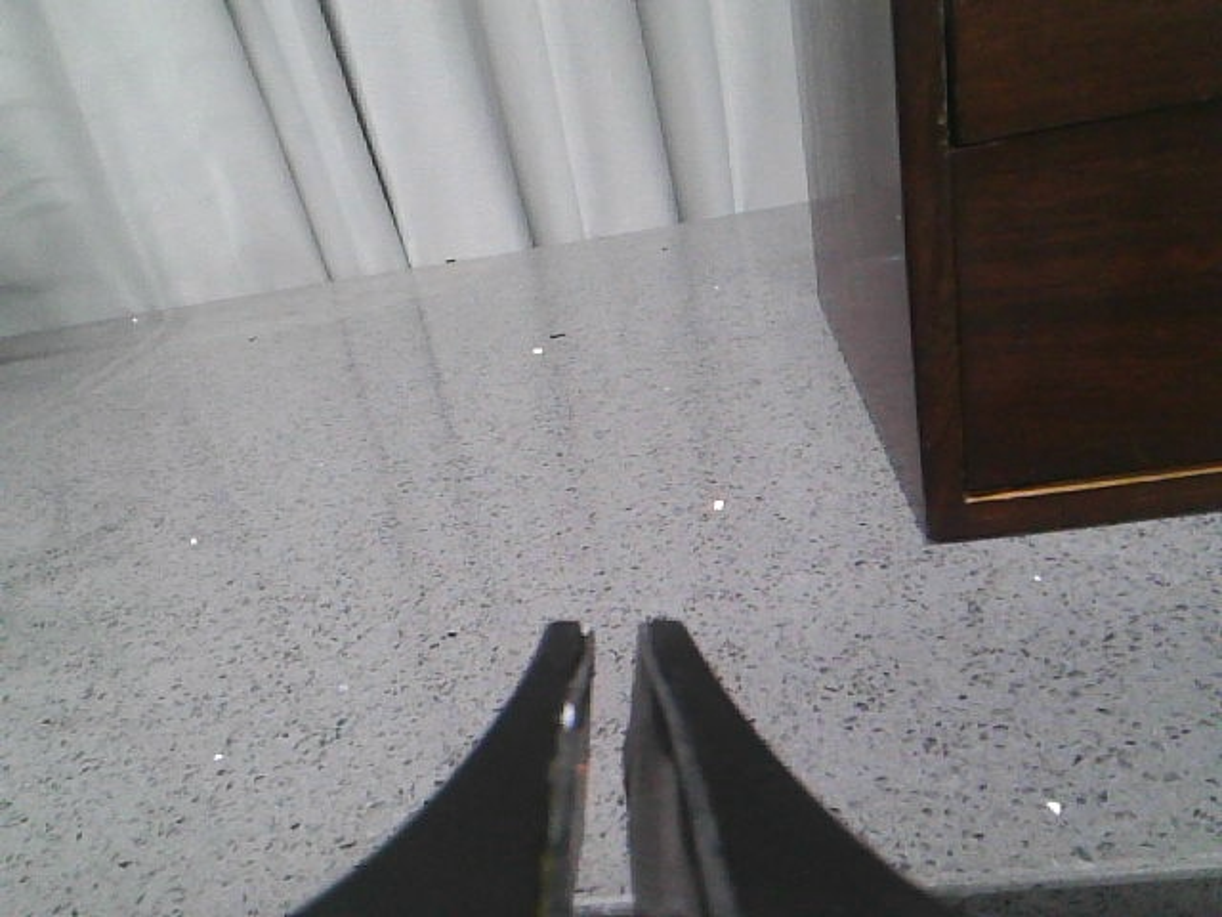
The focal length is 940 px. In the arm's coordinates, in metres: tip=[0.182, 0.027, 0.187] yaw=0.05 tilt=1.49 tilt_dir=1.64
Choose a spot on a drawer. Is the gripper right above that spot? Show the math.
Drawer: at (1089, 224)
Where the gripper would land: below the image
Gap right in the image ~ 0.125 m
Gap up in the image ~ 0.147 m
Image right, in the arm's axes = (cos(yaw), sin(yaw)) = (cos(0.05), sin(0.05)) = (0.999, 0.050)
Image up, in the arm's axes = (-sin(yaw), cos(yaw)) = (-0.050, 0.999)
Move = gap right * image right + gap up * image up = 0.125 * (0.999, 0.050) + 0.147 * (-0.050, 0.999) = (0.118, 0.153) m
New position = tip + move = (0.182, 0.027) + (0.118, 0.153) = (0.300, 0.180) m
Length of the move = sqrt(0.118**2 + 0.153**2) = 0.193 m
Lined up (within 0.02 m)? 0.193 >= 0.02, so no
